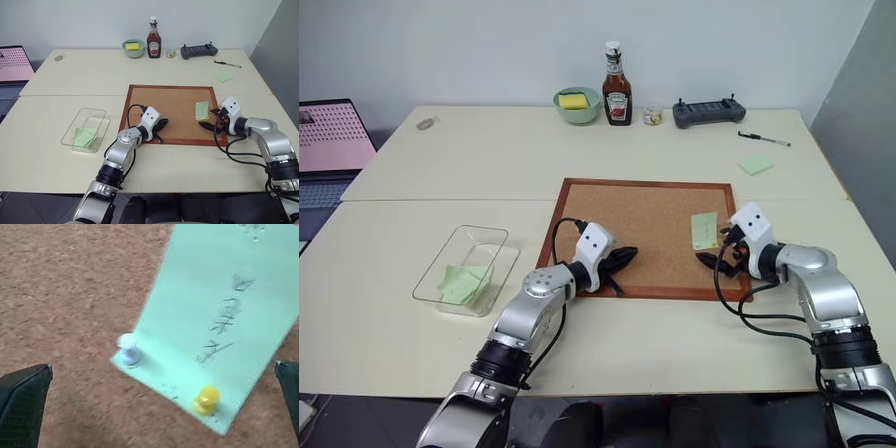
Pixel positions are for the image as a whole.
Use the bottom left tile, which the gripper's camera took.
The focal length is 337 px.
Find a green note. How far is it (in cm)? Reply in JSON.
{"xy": [233, 339], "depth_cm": 12.4}
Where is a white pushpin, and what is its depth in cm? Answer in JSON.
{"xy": [128, 346], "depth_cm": 12.2}
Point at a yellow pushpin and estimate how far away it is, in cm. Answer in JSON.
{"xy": [207, 399], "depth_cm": 11.4}
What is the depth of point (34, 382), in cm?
8.8
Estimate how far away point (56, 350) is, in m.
0.135
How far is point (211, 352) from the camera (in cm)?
12.8
